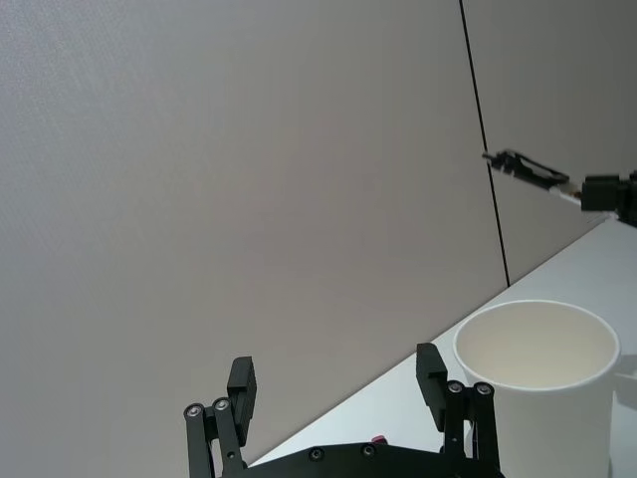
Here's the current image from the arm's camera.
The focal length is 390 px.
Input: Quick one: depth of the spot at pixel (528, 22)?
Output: roughly 0.450m
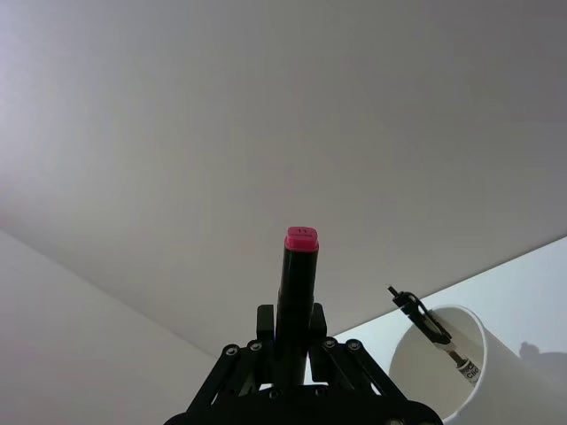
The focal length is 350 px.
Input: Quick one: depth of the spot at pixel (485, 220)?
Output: roughly 0.356m
